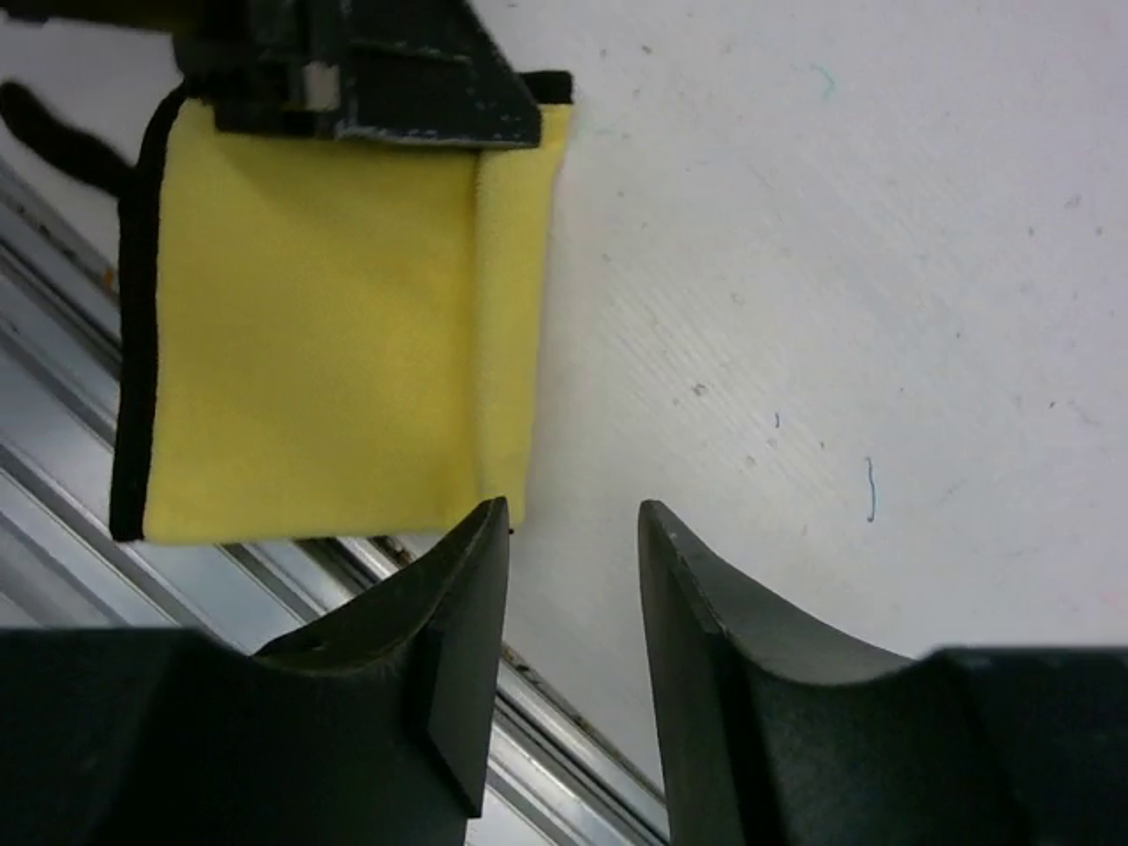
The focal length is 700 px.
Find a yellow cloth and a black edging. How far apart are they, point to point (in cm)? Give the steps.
Yellow cloth: pixel (349, 286), depth: about 23.2 cm
Black edging: pixel (138, 210), depth: about 22.5 cm
Difference in the image plane: about 7.2 cm
Depth difference = 23.2 - 22.5 = 0.7 cm
Straight-line distance = sqrt(difference in the image plane^2 + depth difference^2) = sqrt(7.2^2 + 0.7^2) = 7.2 cm
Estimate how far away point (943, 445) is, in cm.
26.0
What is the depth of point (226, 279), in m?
0.224
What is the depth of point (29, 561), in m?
0.233
